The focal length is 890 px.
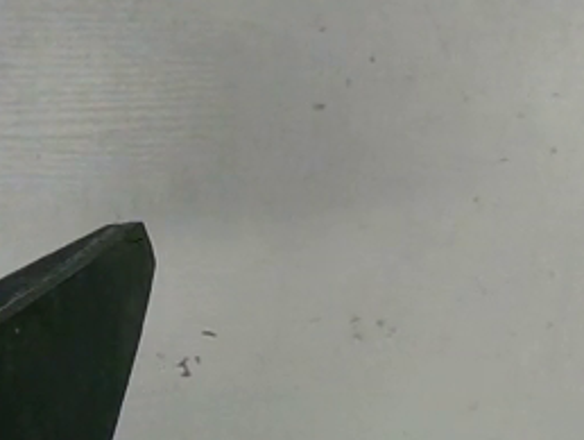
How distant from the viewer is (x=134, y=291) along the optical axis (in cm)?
15.1

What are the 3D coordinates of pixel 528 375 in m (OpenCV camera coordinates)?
(0.112, 0.073, 0.417)

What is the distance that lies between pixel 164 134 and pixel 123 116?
15 mm

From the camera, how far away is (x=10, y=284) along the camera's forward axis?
12.4 centimetres

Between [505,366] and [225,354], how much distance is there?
13.5cm

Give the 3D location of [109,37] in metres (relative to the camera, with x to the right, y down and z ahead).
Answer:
(-0.058, -0.059, 0.292)

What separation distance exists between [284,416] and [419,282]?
79mm

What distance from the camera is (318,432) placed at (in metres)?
0.390

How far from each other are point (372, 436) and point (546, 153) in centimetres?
14.7

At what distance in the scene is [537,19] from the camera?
33.7cm

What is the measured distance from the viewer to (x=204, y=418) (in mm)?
368

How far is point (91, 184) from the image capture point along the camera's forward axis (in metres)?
0.312

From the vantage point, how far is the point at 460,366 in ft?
1.313

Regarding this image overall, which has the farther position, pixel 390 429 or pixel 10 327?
pixel 390 429

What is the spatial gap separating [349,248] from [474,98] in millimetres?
77

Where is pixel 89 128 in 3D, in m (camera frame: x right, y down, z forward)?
(-0.066, -0.031, 0.303)

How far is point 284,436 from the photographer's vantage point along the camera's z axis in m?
0.385

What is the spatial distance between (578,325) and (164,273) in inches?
7.87

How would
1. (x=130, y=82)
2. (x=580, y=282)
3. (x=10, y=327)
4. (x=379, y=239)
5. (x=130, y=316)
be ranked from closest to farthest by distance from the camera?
(x=10, y=327), (x=130, y=316), (x=130, y=82), (x=379, y=239), (x=580, y=282)

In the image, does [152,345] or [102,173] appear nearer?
[102,173]

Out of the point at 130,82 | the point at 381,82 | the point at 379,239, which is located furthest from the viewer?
the point at 379,239

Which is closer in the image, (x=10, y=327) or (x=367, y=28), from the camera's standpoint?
(x=10, y=327)

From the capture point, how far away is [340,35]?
31.6cm
